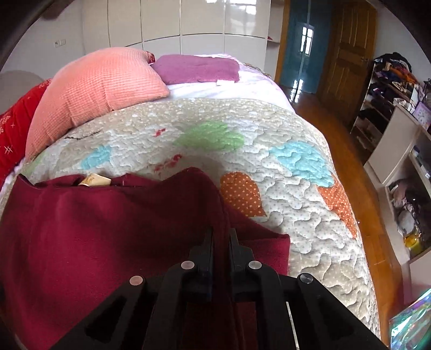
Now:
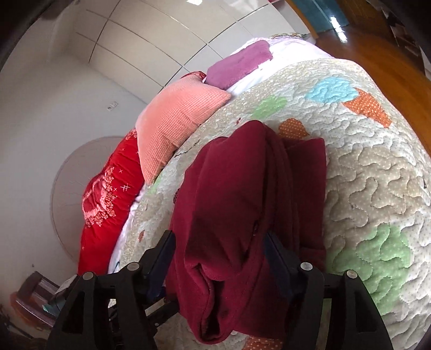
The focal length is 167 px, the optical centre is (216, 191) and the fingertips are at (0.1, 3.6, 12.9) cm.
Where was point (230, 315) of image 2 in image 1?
out of view
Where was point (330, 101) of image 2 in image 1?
[302, 175]
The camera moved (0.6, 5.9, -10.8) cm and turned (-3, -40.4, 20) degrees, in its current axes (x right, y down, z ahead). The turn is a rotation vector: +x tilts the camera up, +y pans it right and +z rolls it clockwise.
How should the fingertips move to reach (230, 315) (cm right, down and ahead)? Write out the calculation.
Match in image 1: out of view, so can't triangulate
Estimated depth: about 11.0 cm
Right of the camera: about 1.1 cm
Down from the camera: about 10.3 cm
From the fingertips = (right, down, depth) - fingertips = (1.1, 10.3, 11.0) - (0.1, 3.6, 12.9) = (1.0, 6.7, -1.9) cm
Would the fingertips close on that exact spot? no
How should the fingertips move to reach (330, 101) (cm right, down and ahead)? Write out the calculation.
Match in image 1: (302, 175)
Lens distortion: too large to triangulate
Estimated depth: about 18.1 cm
Right of the camera: about 17.4 cm
Down from the camera: about -13.7 cm
From the fingertips = (right, down, depth) - fingertips = (17.4, -13.7, 18.1) - (0.1, 3.6, 12.9) = (17.3, -17.3, 5.2) cm
Would the fingertips close on that exact spot? no
